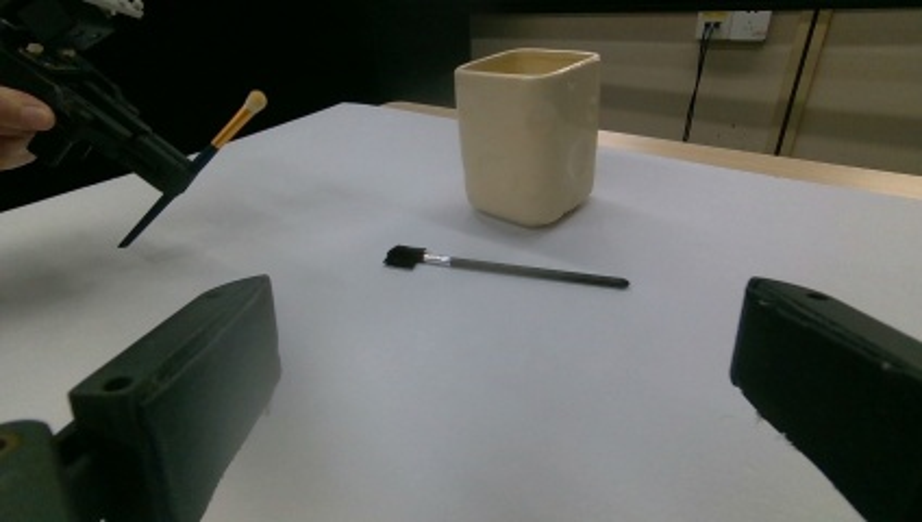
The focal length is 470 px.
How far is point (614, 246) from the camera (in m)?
0.321
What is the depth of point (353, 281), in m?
0.316
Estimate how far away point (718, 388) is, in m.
0.215
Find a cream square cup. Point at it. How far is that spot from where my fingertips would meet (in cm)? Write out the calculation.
Where the fingertips would meet: pixel (497, 296), depth ~ 11.2 cm
Cream square cup: pixel (527, 90), depth ~ 28.9 cm
Forward = object depth - fingertip depth = 28.9 - 11.2 = 17.7 cm
Right of the fingertips ~ 3.3 cm
Down from the fingertips ~ -11.4 cm
Total distance = sqrt(forward**2 + right**2 + down**2) = sqrt(17.7**2 + 3.3**2 + (-11.4)**2) = 21.3 cm
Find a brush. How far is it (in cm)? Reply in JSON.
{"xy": [405, 255], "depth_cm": 33.3}
